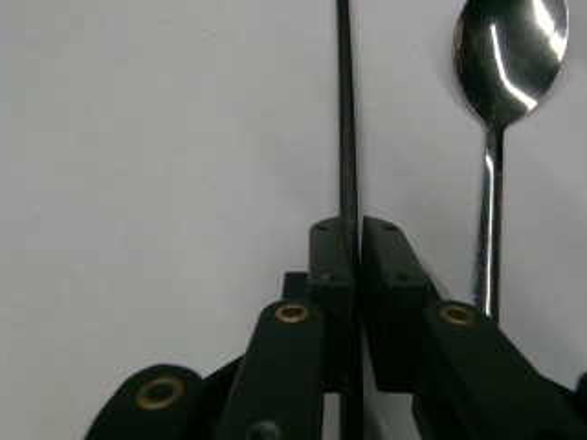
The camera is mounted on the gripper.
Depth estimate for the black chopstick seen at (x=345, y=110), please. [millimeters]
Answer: 132 mm from the camera.
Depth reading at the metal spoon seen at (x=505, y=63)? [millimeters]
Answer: It's 124 mm away.
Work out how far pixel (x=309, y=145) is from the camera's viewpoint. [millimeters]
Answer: 128 mm, roughly.
